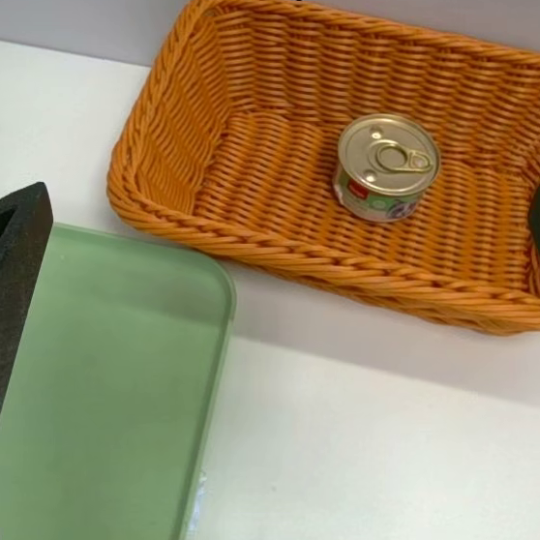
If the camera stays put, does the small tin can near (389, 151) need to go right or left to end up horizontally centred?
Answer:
left
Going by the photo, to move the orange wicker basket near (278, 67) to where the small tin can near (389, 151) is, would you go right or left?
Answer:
right
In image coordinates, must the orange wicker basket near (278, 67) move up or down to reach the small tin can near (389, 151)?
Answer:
down
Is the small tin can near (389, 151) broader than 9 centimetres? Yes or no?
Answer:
no
